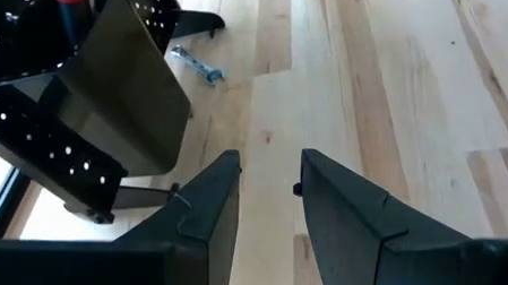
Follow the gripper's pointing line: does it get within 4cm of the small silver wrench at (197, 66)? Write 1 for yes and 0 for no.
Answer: 0
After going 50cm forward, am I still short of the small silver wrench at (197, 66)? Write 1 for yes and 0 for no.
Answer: 0
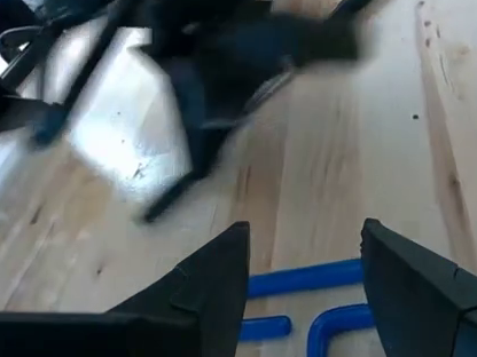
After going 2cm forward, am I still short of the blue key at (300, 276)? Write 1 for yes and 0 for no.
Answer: 1
